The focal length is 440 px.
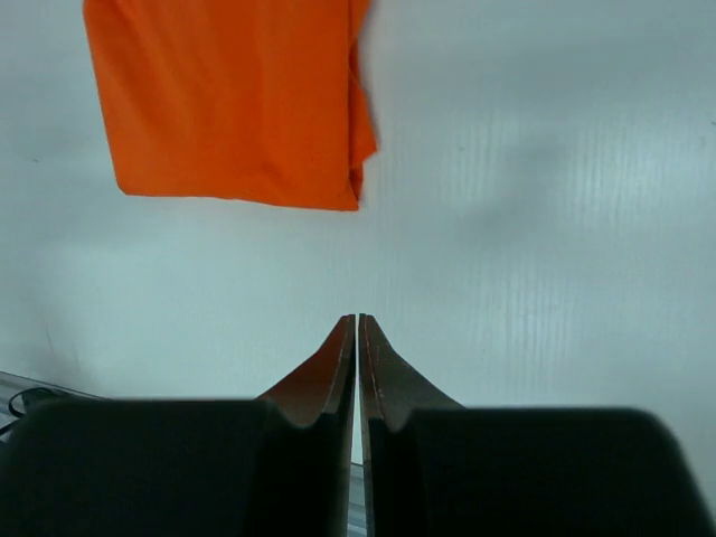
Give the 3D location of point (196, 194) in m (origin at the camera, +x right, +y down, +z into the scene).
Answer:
(-0.123, -0.059, 0.330)

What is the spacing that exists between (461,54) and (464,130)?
0.04 metres

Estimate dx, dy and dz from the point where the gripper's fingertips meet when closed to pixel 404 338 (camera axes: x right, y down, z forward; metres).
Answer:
(0.037, 0.034, 0.188)

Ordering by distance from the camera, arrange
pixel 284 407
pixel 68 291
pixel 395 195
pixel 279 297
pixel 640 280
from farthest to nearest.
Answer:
1. pixel 68 291
2. pixel 279 297
3. pixel 395 195
4. pixel 640 280
5. pixel 284 407

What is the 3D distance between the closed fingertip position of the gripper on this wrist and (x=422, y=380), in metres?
0.06

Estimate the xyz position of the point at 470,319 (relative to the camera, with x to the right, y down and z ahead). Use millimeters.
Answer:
(82, 35, 315)

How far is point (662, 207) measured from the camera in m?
0.25

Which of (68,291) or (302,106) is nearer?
(302,106)

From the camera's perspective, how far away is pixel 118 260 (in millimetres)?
421

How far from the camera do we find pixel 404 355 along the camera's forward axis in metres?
0.34

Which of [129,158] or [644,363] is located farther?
[129,158]

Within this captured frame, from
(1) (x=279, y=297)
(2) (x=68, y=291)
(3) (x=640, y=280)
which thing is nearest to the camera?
(3) (x=640, y=280)

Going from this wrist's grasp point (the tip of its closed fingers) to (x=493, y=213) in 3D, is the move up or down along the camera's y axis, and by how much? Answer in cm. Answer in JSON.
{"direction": "up", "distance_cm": 5.6}

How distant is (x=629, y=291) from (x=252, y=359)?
0.30 m

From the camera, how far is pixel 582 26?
0.24 metres

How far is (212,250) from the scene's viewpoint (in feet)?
1.24

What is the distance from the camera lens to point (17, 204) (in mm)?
456

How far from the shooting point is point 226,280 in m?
0.38

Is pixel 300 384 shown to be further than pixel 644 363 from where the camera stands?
No

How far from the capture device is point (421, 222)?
1.012 ft

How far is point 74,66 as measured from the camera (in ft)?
1.26

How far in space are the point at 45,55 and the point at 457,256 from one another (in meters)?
0.41

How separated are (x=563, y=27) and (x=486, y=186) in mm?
97

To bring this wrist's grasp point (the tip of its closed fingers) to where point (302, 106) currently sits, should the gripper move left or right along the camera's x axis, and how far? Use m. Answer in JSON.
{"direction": "left", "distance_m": 0.035}

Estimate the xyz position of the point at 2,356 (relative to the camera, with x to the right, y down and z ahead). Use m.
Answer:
(-0.451, 0.108, 0.545)

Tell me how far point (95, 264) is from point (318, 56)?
31.7 centimetres

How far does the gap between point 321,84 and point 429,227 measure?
119 millimetres
